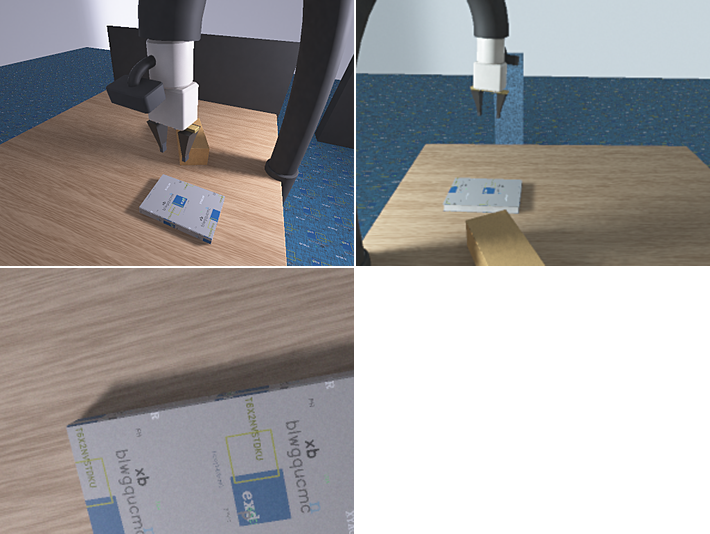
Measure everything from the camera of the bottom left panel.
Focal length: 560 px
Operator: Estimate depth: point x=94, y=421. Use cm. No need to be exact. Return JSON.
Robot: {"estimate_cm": 31}
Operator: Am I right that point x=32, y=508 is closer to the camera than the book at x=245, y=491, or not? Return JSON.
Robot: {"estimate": false}
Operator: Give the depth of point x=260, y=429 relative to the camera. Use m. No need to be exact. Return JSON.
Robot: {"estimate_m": 0.29}
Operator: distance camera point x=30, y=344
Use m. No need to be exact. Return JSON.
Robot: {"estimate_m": 0.33}
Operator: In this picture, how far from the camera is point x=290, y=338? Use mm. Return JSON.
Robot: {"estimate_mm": 300}
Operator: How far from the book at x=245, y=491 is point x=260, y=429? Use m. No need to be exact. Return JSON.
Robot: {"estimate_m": 0.04}
